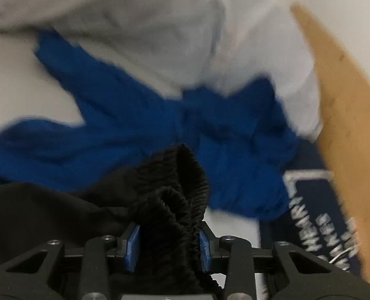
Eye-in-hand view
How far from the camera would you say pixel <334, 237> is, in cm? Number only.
45.1
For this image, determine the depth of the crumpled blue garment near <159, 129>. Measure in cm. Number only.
38.4
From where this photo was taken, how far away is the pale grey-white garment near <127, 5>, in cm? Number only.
44.1
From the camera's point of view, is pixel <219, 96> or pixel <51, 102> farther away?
pixel <219, 96>
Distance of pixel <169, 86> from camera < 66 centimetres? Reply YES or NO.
YES
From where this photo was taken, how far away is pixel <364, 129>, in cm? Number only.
69.3
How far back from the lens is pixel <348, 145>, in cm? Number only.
72.9
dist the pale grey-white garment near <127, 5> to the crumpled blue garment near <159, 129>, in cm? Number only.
28.6
